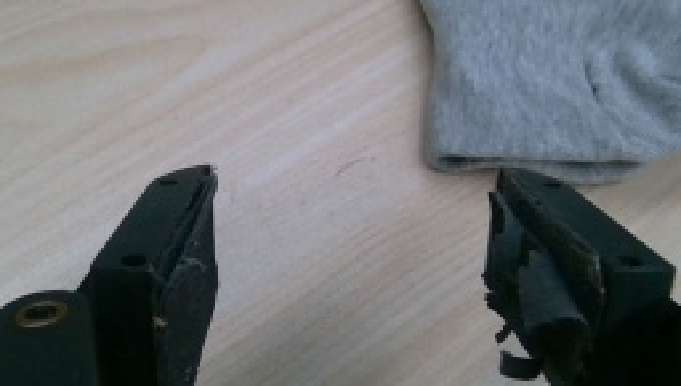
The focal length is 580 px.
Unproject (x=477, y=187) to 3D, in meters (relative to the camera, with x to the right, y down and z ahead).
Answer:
(0.037, -0.001, 0.159)

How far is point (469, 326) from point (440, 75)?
2.78 inches

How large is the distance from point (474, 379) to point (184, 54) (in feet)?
0.39

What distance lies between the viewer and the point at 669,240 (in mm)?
159

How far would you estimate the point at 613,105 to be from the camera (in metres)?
0.17

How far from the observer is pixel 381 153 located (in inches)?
6.28

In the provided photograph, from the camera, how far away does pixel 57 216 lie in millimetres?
134

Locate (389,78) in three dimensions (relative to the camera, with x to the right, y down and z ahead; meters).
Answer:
(0.015, -0.034, 0.175)

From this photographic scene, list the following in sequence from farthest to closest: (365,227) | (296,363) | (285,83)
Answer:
(285,83)
(365,227)
(296,363)

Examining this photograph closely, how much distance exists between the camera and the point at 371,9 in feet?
0.62

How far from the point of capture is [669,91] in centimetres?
16.6

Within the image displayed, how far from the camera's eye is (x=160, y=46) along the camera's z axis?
16.7 centimetres

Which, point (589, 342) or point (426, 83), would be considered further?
point (426, 83)

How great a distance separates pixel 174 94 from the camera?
0.521 ft

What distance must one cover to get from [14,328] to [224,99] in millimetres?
106

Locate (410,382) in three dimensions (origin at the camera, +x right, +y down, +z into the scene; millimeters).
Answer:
(15, 41, 128)

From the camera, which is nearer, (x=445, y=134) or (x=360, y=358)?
(x=360, y=358)

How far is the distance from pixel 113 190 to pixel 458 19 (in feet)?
0.36

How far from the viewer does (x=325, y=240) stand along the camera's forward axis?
14.3 cm

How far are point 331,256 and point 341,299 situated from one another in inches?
0.43

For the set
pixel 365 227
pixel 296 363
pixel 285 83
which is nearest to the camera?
pixel 296 363

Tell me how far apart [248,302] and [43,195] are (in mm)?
57
